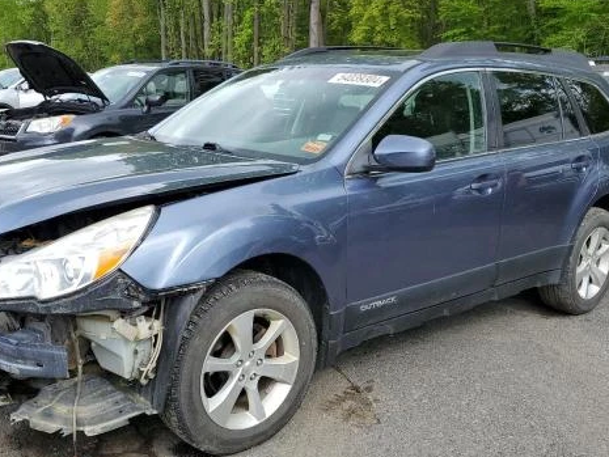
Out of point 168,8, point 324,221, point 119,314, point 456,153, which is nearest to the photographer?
point 119,314

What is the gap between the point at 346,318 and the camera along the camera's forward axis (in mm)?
3482

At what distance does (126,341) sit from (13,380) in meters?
0.57

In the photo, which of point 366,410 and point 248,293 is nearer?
point 248,293

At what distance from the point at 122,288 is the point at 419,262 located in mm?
1760

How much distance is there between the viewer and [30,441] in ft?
10.0

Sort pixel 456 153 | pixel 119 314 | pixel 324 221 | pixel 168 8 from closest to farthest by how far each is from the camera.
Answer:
1. pixel 119 314
2. pixel 324 221
3. pixel 456 153
4. pixel 168 8

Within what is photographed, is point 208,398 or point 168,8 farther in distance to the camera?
point 168,8

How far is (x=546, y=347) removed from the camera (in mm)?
4549

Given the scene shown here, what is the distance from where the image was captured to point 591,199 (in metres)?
4.94

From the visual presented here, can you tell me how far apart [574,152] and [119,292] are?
11.2 feet

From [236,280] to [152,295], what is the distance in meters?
0.44

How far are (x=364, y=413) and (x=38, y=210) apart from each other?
6.17 feet

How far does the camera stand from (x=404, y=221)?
3.64 metres

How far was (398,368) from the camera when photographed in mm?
4072

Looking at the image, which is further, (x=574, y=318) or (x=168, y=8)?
(x=168, y=8)

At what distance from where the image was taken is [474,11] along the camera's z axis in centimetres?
2770

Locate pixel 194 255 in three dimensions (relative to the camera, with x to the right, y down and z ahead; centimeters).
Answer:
(-44, 11, 276)

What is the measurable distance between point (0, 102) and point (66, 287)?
15.0 m

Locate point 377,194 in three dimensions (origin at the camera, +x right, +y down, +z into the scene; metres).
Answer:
(0.36, -0.17, 3.50)

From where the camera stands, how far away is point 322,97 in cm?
388

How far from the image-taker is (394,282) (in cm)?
368

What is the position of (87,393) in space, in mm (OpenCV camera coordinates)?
(-872, 662, 2743)
